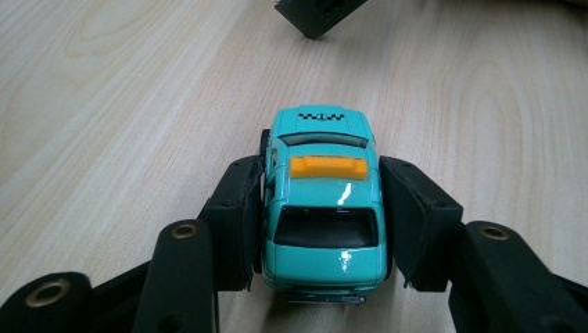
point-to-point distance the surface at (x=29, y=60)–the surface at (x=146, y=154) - 9cm.
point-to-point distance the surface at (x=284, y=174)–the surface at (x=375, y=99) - 8cm.
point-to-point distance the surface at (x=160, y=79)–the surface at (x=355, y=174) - 11cm.
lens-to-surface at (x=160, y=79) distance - 14cm.
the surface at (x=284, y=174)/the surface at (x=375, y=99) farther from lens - The surface at (x=375, y=99).
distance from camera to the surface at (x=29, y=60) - 15cm.
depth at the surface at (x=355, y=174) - 7cm.
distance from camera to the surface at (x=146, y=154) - 12cm.
